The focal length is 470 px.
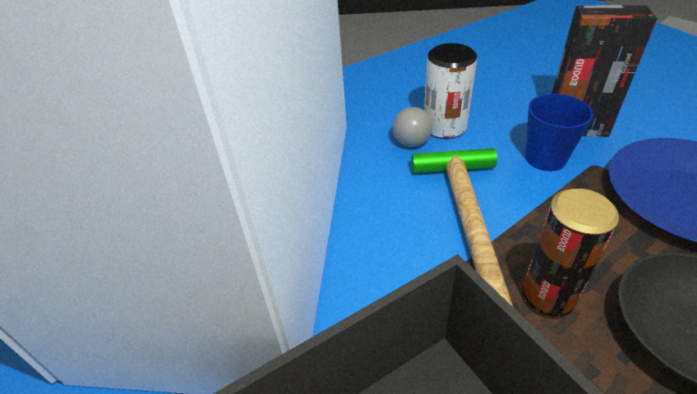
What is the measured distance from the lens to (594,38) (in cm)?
57.9

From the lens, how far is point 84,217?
0.268 metres

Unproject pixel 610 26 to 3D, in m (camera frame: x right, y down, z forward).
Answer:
(0.317, -0.207, 0.567)

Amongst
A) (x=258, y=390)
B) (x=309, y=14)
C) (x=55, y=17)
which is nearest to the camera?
(x=55, y=17)

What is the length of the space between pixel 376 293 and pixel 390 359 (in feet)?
0.321

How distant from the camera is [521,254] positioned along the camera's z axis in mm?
528

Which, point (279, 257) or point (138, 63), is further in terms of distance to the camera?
point (279, 257)

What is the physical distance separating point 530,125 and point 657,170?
0.584 ft

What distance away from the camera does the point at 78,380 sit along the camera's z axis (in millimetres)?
437

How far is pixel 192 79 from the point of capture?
0.197 metres

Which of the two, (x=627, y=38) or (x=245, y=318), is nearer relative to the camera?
(x=245, y=318)

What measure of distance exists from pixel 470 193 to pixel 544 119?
0.172 metres

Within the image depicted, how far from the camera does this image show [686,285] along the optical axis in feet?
1.554

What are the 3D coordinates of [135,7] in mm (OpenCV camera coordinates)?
(-81, -72, 177)

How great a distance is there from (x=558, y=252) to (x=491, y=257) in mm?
97

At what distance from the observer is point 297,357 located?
0.328 m

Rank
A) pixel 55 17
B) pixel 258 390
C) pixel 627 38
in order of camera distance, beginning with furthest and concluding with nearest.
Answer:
pixel 627 38
pixel 258 390
pixel 55 17

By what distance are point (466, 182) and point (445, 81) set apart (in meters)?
0.144

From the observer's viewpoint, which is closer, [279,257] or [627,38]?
[279,257]

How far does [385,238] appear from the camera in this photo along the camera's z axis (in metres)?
0.561

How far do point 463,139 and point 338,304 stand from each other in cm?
32.9

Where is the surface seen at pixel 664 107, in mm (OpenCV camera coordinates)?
(485, -137, 718)

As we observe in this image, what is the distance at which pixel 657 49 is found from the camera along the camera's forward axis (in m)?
0.846
